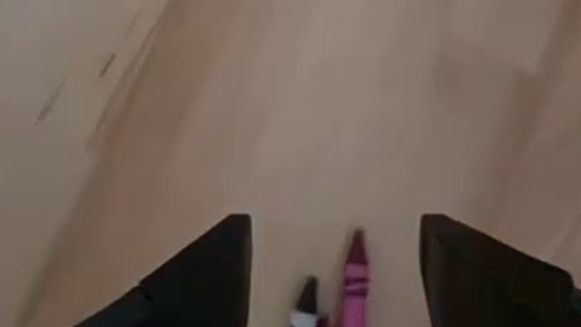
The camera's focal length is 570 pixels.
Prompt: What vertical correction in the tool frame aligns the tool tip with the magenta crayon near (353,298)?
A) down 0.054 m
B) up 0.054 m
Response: A)

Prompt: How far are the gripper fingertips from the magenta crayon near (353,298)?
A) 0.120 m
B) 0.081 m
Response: B)

